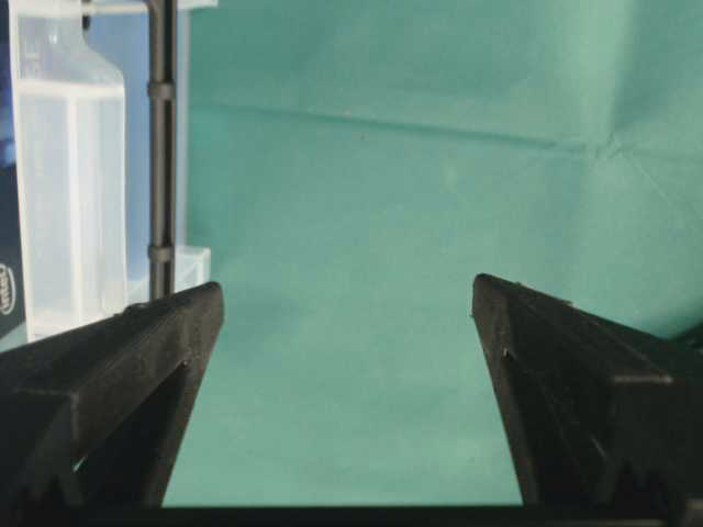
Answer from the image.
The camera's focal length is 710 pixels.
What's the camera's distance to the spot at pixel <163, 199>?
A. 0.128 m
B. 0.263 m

B

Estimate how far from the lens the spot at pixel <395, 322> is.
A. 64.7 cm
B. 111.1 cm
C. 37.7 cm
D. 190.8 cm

C

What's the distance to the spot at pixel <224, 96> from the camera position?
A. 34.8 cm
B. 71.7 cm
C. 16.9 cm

A

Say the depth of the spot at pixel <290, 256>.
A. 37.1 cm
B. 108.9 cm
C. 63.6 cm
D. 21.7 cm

A

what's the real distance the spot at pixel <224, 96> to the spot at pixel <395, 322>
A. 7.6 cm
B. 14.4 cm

B

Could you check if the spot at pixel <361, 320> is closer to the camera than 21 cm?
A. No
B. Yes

A

